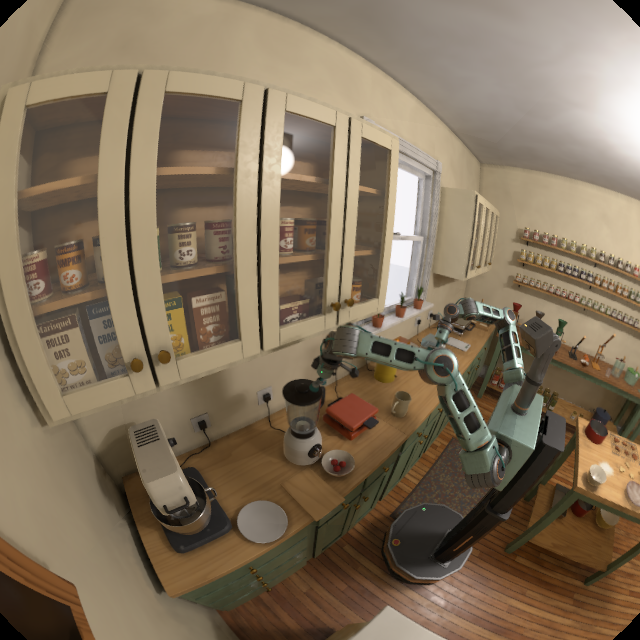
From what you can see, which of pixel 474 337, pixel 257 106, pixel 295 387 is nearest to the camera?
pixel 257 106

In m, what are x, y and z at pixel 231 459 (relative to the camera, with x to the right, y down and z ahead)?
(-0.386, 0.609, 0.985)

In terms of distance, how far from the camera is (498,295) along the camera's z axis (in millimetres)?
2749

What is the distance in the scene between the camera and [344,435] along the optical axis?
1151mm

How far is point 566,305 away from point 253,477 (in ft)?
11.316

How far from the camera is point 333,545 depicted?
1.261 m

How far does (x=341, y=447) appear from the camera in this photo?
3.610ft

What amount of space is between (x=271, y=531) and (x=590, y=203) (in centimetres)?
383.9

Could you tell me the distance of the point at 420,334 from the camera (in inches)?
89.42

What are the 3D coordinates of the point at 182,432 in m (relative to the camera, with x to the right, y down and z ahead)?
(-0.588, 0.481, 0.940)

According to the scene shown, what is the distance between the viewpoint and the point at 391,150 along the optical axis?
0.802m

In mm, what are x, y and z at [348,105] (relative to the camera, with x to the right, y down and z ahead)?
(138, -1035, 960)

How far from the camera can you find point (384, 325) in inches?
63.67

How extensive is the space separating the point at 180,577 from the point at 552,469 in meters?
2.333

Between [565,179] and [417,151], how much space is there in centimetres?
217.4

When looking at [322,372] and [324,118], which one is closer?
[324,118]

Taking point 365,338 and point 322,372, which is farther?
point 322,372

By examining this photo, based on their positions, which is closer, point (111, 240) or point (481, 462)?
point (111, 240)

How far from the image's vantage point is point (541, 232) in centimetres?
213.4

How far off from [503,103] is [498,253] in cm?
203.2

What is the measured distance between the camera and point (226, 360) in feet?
2.078

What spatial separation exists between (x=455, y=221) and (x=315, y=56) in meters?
1.600

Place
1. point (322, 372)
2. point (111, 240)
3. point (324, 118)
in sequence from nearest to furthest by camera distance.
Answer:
point (111, 240) < point (324, 118) < point (322, 372)
